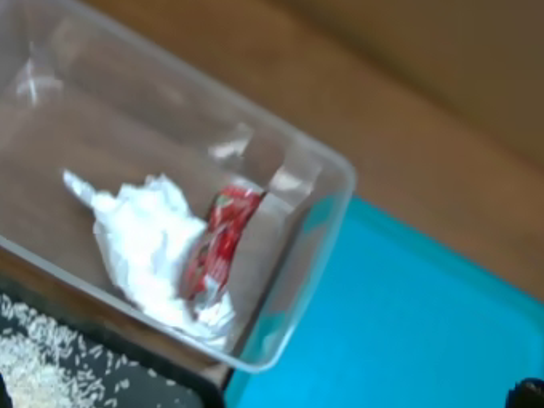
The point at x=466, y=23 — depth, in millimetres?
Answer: 507 millimetres.
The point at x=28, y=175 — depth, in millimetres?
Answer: 440 millimetres.
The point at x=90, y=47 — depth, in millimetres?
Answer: 424 millimetres.
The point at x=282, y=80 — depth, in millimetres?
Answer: 555 millimetres.
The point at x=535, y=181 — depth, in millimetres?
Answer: 618 millimetres.
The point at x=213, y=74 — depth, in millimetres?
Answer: 532 millimetres.
